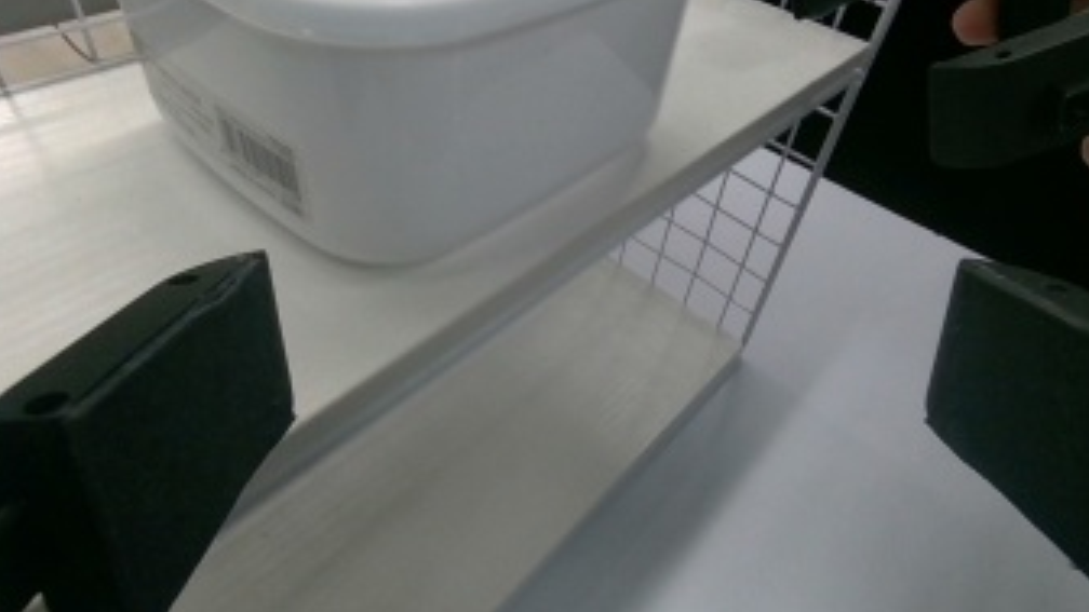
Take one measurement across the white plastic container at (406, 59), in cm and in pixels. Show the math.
Physical span ≈ 12.7 cm
Opposite edges: (150, 87), (659, 87)
Span in the image = 659 - 150 = 509 px
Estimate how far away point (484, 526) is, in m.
0.319
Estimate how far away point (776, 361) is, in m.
0.430
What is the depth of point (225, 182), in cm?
17.7
